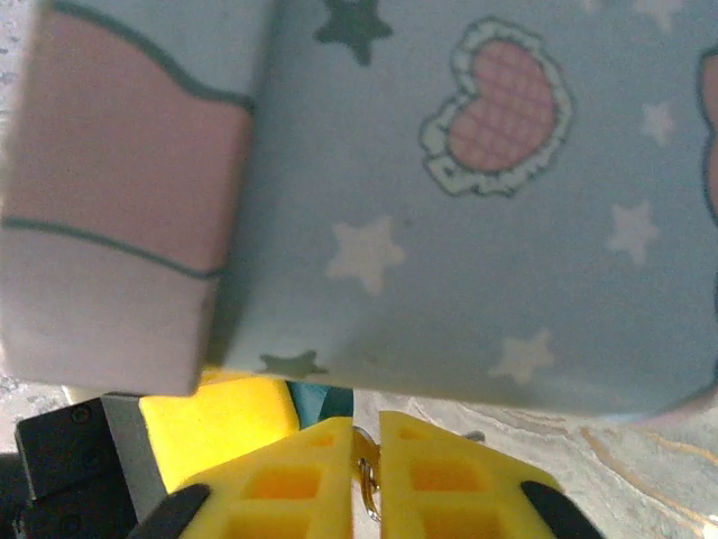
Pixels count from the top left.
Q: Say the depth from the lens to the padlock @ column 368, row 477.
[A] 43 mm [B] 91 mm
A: [B]
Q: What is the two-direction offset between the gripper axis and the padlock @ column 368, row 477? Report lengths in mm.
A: right: 1 mm, down: 6 mm
